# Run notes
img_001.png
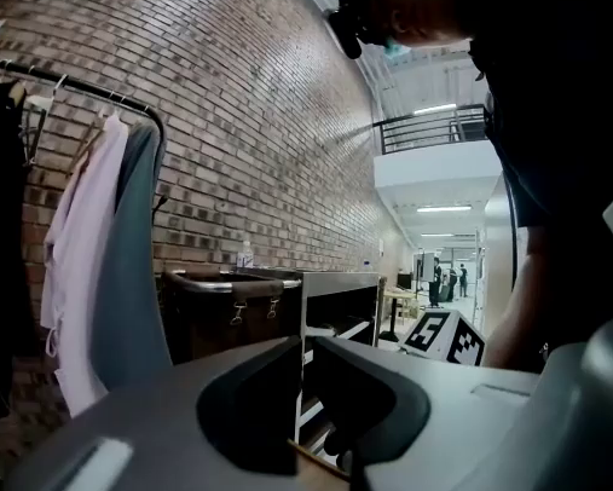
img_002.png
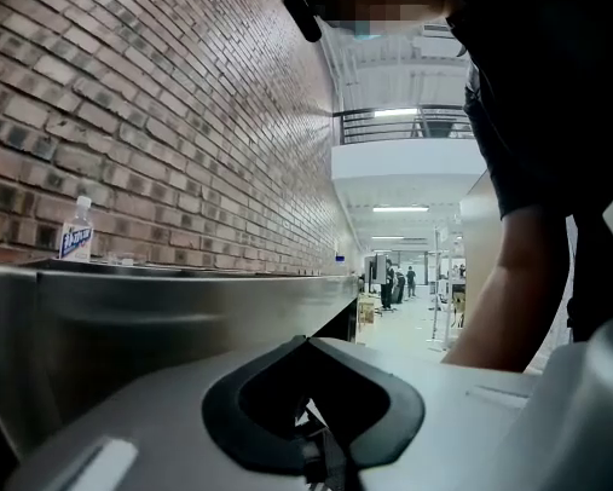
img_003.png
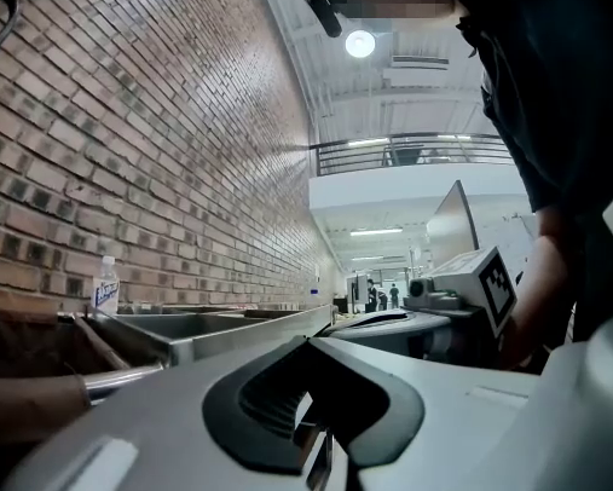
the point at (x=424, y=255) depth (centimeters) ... 272.0
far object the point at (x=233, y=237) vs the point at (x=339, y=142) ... point at (x=339, y=142)
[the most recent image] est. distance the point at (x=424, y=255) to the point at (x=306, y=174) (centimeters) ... 239.1
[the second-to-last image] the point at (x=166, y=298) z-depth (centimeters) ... 6.6
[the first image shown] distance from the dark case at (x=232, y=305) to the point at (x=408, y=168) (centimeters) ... 324.1
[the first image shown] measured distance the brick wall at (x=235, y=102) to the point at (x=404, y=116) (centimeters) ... 350.0
